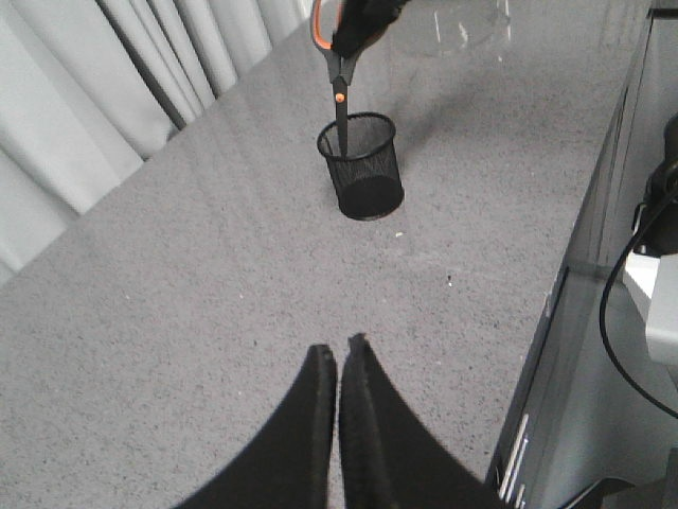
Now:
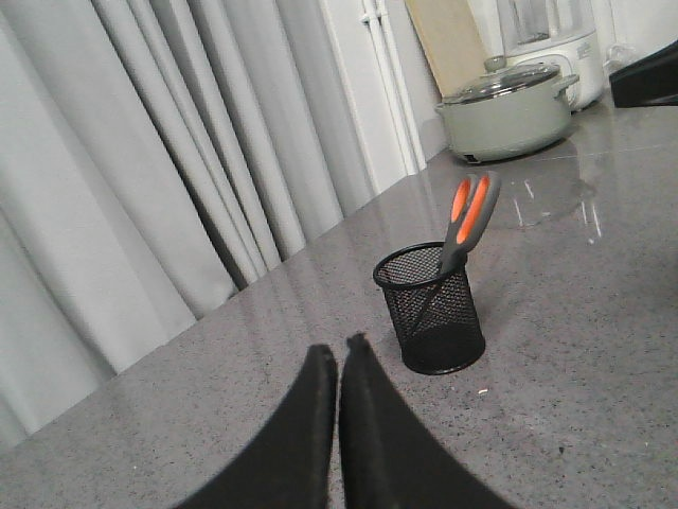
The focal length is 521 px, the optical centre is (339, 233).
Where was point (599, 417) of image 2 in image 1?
[476, 254]
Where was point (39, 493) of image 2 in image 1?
[48, 320]
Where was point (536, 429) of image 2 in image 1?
[434, 263]
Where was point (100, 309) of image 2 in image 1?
[54, 159]
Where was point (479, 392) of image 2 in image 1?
[396, 235]
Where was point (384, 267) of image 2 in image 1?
[325, 136]
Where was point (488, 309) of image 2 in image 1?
[406, 161]
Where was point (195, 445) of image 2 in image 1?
[175, 279]
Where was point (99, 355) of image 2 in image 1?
[60, 199]
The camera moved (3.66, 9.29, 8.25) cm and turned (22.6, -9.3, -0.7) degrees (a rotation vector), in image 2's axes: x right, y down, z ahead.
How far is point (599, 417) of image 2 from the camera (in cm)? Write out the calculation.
Match in image 1: (476, 254)
Lens distortion: small
With the camera's turn undone = (476, 254) rotated by (-22.6, 9.3, 0.7) degrees = (591, 487)
Disparity in y = 487 − 417 = 70 px
Pixels from centre = 487 − 233 = 254 px
Depth = (focal length × move down − pixels from centre × move ahead) / disparity = (521 × 9.29 − 254 × 8.25) / 70 = (4840.09 − 2095.5) / 70 = 2744.59 / 70 = 39.2 cm
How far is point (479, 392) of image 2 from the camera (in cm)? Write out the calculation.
Match in image 1: (396, 235)
Lens distortion: small
With the camera's turn undone = (396, 235) rotated by (-22.6, 9.3, 0.7) degrees = (493, 458)
Disparity in y = 458 − 392 = 66 px
Pixels from centre = 458 − 233 = 225 px
Depth = (focal length × move down − pixels from centre × move ahead) / disparity = (521 × 9.29 − 225 × 8.25) / 66 = (4840.09 − 1856.25) / 66 = 2983.84 / 66 = 45.2 cm
